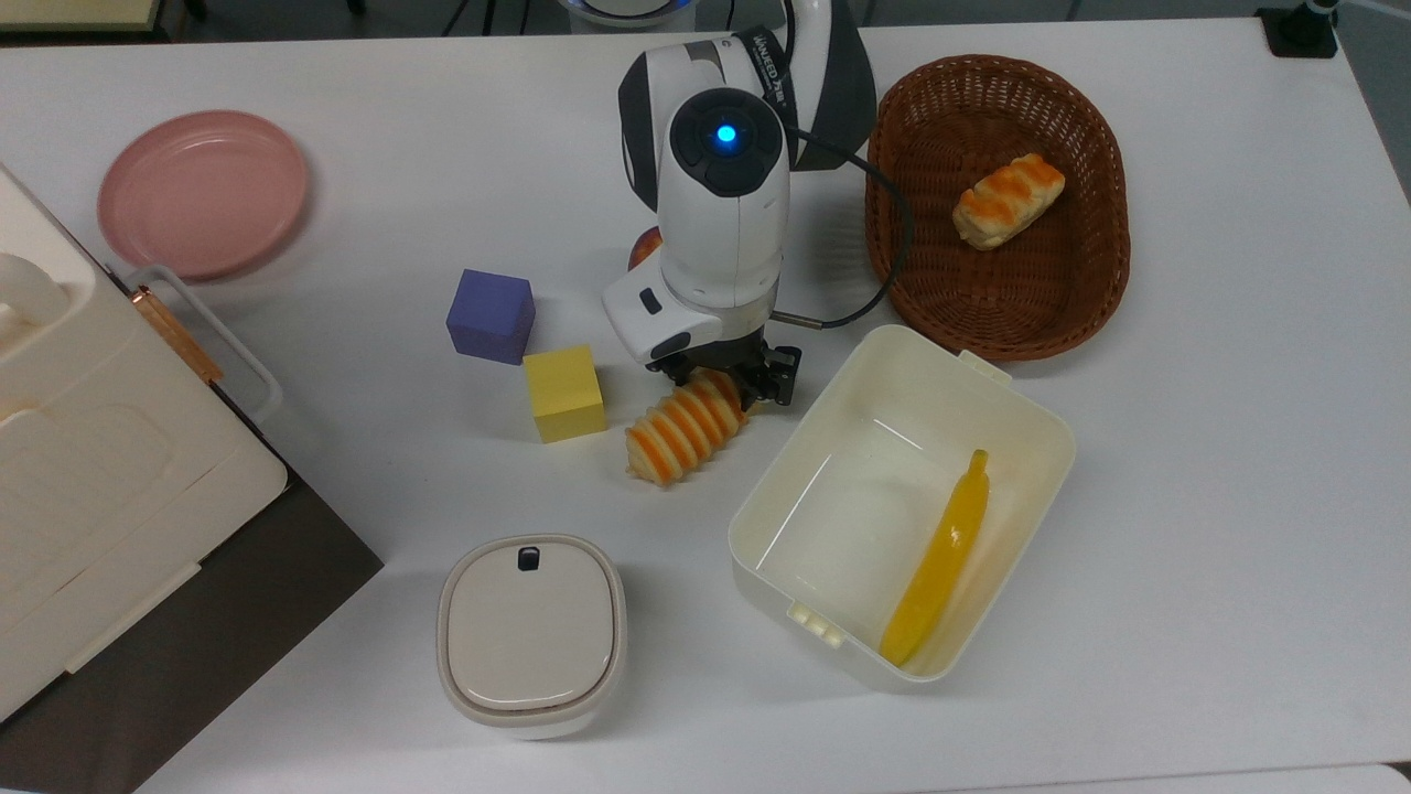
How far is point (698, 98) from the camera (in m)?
0.594
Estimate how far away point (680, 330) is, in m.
0.693
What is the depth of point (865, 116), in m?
0.674
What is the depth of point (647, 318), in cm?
70.0
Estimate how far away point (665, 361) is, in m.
0.861
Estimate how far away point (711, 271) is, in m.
0.645
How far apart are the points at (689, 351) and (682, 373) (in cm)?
7.6
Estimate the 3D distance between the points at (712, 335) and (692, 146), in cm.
16.6
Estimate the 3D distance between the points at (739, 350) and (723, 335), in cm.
4.0
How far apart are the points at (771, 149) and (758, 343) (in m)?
0.213
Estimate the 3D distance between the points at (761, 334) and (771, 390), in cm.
9.5
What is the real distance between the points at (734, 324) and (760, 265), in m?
0.065
